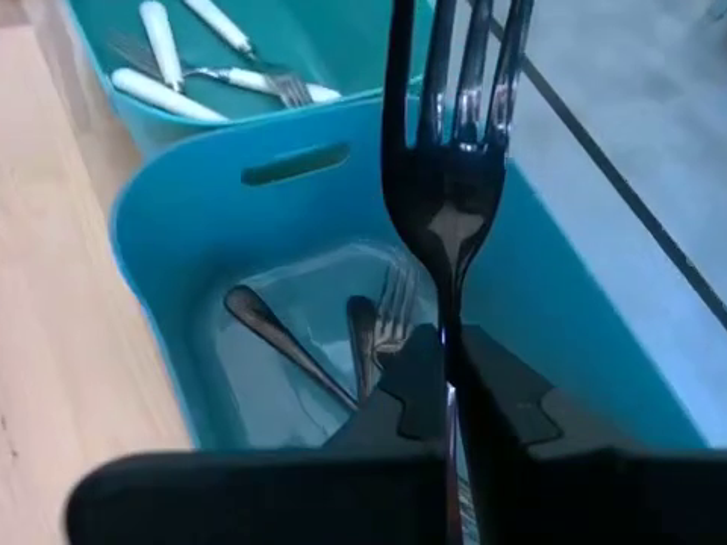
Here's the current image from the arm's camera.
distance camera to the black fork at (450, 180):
9.9 centimeters
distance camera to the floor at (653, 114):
182.9 centimeters
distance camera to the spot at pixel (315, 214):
28.7 centimeters
